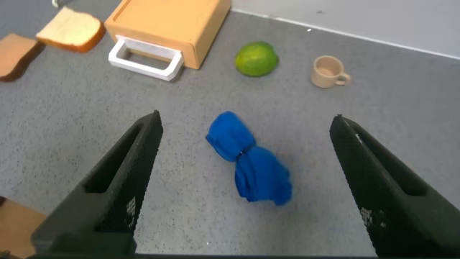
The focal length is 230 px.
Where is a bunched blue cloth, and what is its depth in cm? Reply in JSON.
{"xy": [250, 167], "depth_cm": 36.2}
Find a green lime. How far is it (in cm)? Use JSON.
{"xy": [256, 59], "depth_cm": 44.2}
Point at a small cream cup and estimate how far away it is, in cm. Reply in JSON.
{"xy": [330, 70], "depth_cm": 46.3}
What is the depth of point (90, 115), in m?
0.461
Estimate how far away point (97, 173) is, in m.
0.082
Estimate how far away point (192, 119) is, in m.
0.449
